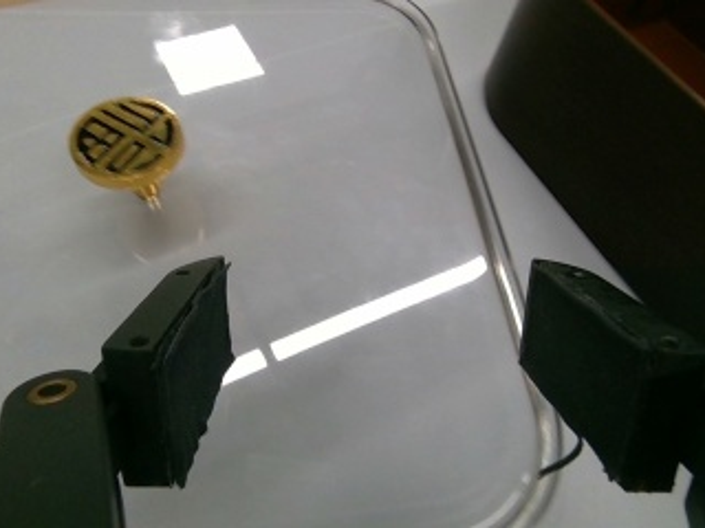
- gold knob position in the image: (126,137)
